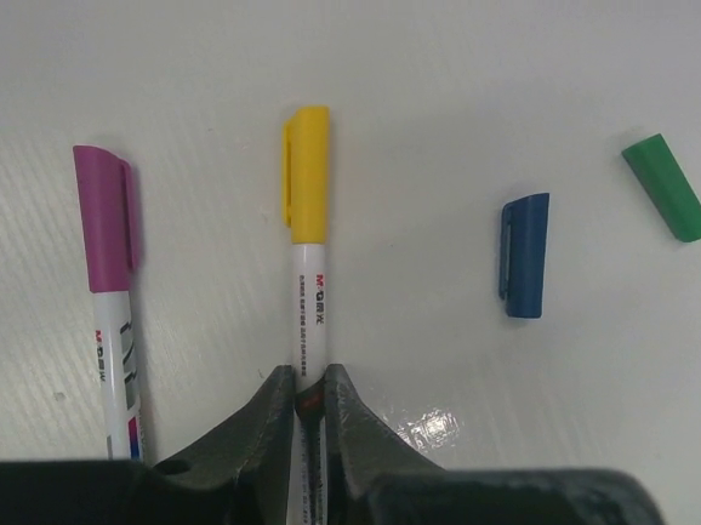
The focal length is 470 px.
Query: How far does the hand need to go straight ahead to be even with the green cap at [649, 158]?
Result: 6.1 centimeters
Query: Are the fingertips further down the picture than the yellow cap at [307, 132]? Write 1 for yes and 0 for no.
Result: 1
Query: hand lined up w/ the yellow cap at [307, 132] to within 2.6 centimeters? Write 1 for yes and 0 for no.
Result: 0
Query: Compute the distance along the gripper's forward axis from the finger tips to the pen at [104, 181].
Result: 3.2 centimeters
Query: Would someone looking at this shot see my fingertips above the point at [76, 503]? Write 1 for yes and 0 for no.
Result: 1
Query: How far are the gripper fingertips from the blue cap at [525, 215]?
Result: 8.7 centimeters
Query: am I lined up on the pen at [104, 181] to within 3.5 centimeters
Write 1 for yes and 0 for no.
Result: 0
